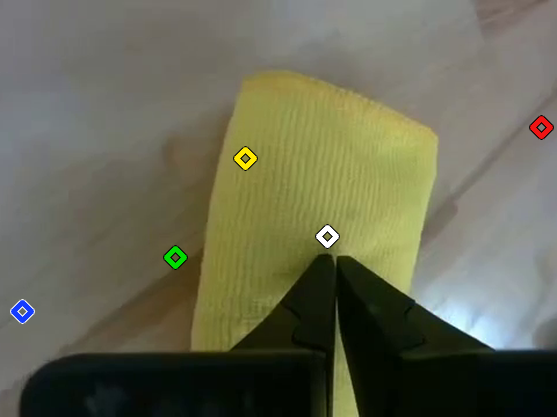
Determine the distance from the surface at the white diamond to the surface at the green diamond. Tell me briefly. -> ~0.053 metres
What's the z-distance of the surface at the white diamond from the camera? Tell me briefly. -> About 0.103 metres from the camera.
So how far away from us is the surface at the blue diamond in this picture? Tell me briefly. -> About 0.108 metres from the camera.
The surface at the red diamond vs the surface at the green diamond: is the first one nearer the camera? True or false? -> False
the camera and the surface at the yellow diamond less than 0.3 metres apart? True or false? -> True
